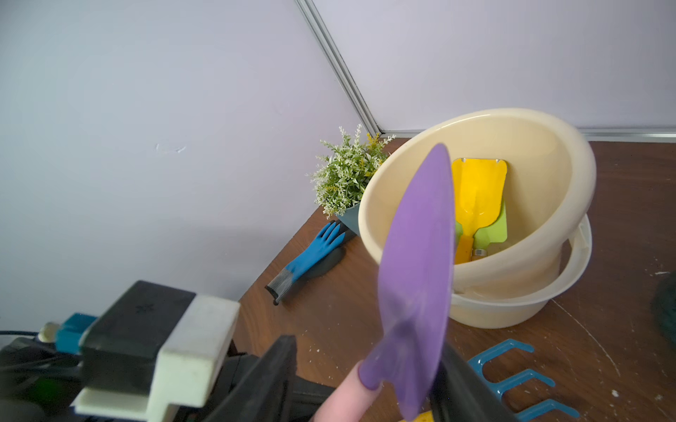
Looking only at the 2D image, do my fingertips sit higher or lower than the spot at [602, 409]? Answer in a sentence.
The fingertips are higher in the 2D image.
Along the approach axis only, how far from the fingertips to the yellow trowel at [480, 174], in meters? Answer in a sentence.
Ignoring sideways offset, the yellow trowel at [480, 174] is ahead of the fingertips along the tool axis by 0.238 m.
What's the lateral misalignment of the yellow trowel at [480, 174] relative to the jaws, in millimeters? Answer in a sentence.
Measured left/right from the fingertips, the yellow trowel at [480, 174] sits 168 mm right.
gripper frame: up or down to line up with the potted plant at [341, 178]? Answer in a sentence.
In the end effector's frame, the vertical direction toward the potted plant at [341, 178] is down.
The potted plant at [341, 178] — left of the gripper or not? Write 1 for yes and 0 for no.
1
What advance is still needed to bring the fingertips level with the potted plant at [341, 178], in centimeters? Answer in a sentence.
In the pointing direction, the distance still to close between the jaws and the potted plant at [341, 178] is 32.1 cm.
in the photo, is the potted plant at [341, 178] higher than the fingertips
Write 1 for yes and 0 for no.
1.
